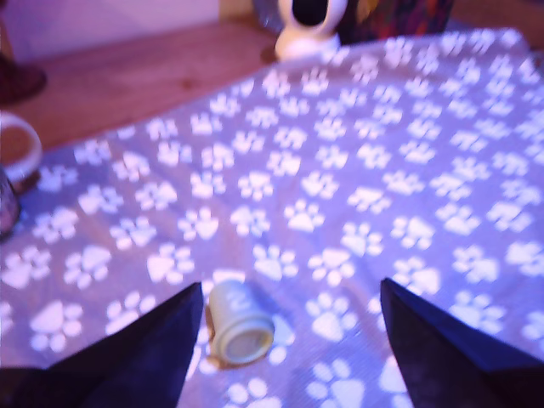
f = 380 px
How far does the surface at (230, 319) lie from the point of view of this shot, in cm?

21.2 cm

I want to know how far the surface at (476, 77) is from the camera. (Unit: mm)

479 mm

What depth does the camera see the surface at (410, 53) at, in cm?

45.4 cm

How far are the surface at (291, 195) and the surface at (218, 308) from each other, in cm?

13.1 cm

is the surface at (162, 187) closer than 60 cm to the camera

yes

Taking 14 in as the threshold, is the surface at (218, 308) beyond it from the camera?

no

